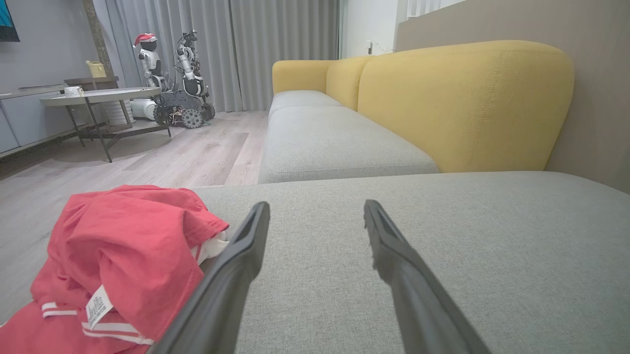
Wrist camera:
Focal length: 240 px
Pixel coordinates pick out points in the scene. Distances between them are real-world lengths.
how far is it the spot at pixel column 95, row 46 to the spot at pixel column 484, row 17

3.69 metres

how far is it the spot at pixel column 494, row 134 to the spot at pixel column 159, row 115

3.04 metres

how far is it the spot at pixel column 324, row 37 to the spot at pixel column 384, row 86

2.64 metres

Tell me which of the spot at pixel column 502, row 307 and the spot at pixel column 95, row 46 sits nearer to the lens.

the spot at pixel column 502, row 307

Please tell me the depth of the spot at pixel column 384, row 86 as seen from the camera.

1.21 metres

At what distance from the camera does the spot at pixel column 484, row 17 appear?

0.95 metres

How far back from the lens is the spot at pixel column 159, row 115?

2.63 metres

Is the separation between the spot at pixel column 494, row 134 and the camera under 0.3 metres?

no

